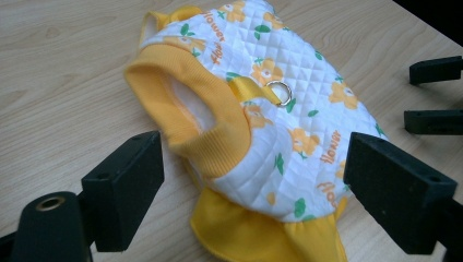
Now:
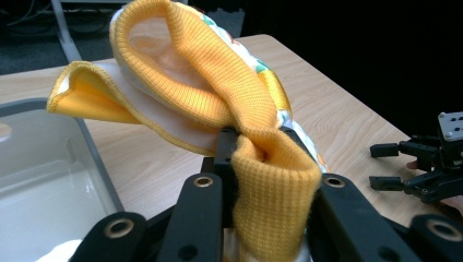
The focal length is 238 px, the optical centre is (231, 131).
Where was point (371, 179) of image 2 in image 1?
[408, 116]
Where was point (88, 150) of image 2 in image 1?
out of view
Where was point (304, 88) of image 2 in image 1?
out of view
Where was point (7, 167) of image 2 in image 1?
out of view
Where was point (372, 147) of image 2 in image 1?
[414, 67]
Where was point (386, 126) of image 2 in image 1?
[437, 39]
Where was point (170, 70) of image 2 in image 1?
out of view
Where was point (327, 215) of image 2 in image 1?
on the gripper
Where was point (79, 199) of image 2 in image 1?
out of view
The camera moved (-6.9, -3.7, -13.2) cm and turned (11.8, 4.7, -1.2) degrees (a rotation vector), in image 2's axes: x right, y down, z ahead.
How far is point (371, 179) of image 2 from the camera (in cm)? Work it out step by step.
In image 1: (408, 116)
Lens distortion: small
With the camera's turn undone = (408, 116) rotated by (-11.8, -4.7, 1.2) degrees = (381, 168)
Shift in y = 168 - 179 = -11 px
Pixels from centre = 168 - 131 = 37 px
Depth = (focal length · move down - pixels from centre · move ahead) / shift = (238 · (-3.7) - 37 · (-13.2)) / (-11) = (-880.6 - (-488.4)) / (-11) = -392.2 / (-11) = 35.7 cm
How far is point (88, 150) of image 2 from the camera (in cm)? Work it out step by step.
In image 1: out of view, so can't triangulate
Depth by eye ≈ 20.4 cm
